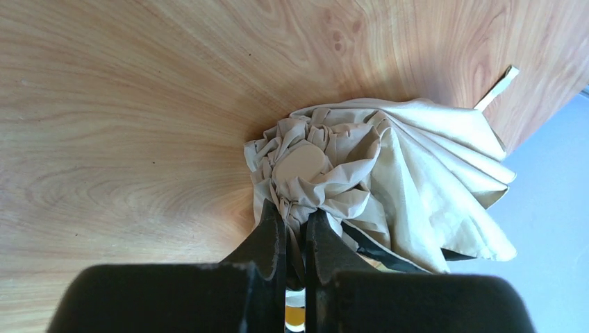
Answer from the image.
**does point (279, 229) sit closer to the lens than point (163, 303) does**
no

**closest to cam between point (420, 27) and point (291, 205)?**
point (291, 205)

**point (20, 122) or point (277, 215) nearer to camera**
point (20, 122)

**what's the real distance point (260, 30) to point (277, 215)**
6.8cm

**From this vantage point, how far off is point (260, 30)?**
10.3cm

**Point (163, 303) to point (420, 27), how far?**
17.1cm

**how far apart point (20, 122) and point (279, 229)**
7.9cm

